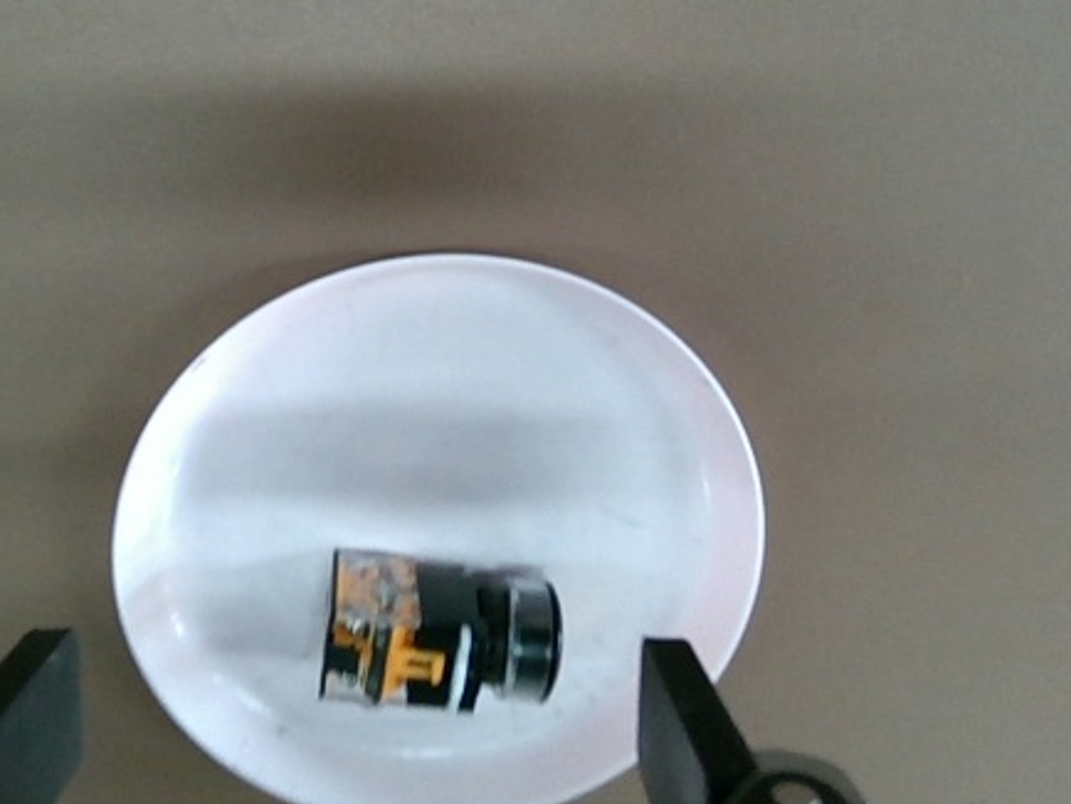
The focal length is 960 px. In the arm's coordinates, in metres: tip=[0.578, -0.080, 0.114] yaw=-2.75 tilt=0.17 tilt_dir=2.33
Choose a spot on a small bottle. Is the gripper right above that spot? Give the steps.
Small bottle: pixel (430, 632)
Spot straight below the gripper: (363, 413)
Gap right in the image ≈ 0.017 m
Gap up in the image ≈ -0.051 m
Image right, in the arm's axes = (cos(yaw), sin(yaw)) = (cos(-2.75), sin(-2.75)) = (-0.924, -0.382)
Image up, in the arm's axes = (-sin(yaw), cos(yaw)) = (0.382, -0.924)
Move = gap right * image right + gap up * image up = 0.017 * (-0.924, -0.382) + (-0.051) * (0.382, -0.924) = (-0.035, 0.041) m
New position = tip + move = (0.578, -0.080) + (-0.035, 0.041) = (0.543, -0.039) m
Distance to move = sqrt((-0.035)^2 + 0.041^2) = 0.054 m
Lined up (within 0.02 m)? 0.054 >= 0.02, so no
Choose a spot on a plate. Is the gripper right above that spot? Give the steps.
Plate: pixel (450, 358)
Spot straight below the gripper: (363, 413)
Gap right in the image ≈ 0.024 m
Gap up in the image ≈ 0.017 m
Image right, in the arm's axes = (cos(yaw), sin(yaw)) = (cos(-2.75), sin(-2.75)) = (-0.924, -0.382)
Image up, in the arm's axes = (-sin(yaw), cos(yaw)) = (0.382, -0.924)
Move = gap right * image right + gap up * image up = 0.024 * (-0.924, -0.382) + 0.017 * (0.382, -0.924) = (-0.016, -0.025) m
New position = tip + move = (0.578, -0.080) + (-0.016, -0.025) = (0.562, -0.105) m
Distance to move = sqrt((-0.016)^2 + (-0.025)^2) = 0.030 m
Lined up (within 0.02 m)? 0.030 >= 0.02, so no
